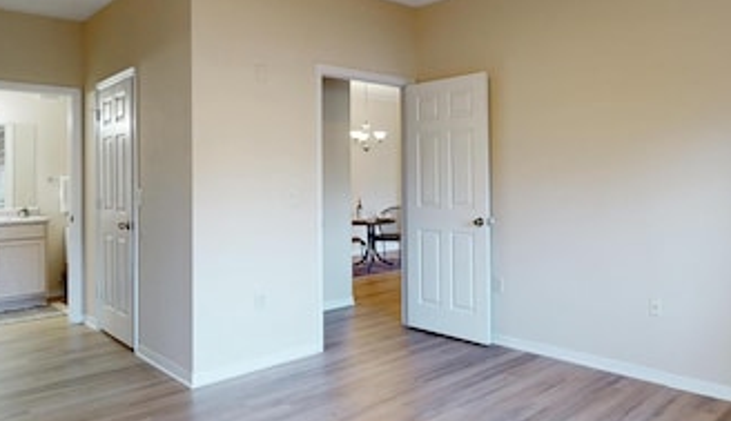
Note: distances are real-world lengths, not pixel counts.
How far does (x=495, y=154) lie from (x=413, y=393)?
1863 millimetres

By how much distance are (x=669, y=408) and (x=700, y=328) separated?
506 millimetres

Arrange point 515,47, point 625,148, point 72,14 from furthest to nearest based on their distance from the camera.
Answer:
point 72,14 → point 515,47 → point 625,148

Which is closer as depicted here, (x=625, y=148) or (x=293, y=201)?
(x=625, y=148)

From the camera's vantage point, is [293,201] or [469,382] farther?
[293,201]

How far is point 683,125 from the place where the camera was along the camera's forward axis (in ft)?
9.90

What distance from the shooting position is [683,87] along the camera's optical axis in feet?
9.88

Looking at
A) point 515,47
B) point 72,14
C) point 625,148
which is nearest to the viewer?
point 625,148

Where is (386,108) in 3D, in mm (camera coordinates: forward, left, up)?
(10070, -476, 1839)

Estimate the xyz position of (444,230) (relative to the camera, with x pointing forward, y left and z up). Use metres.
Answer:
(4.54, -0.68, -0.16)

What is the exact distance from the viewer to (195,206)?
377 centimetres

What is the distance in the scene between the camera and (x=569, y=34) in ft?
11.9

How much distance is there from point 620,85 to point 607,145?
39cm

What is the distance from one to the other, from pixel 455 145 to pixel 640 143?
5.01ft

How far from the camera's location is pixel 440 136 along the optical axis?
14.9ft

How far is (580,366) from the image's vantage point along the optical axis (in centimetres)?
363

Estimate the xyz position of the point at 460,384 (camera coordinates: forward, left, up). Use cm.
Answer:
(348, -62, -108)

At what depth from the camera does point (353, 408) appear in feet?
10.6

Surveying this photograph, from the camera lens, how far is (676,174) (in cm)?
306

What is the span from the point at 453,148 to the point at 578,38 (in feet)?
4.26

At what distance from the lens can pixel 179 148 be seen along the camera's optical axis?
3914 millimetres

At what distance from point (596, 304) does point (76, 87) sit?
483 centimetres
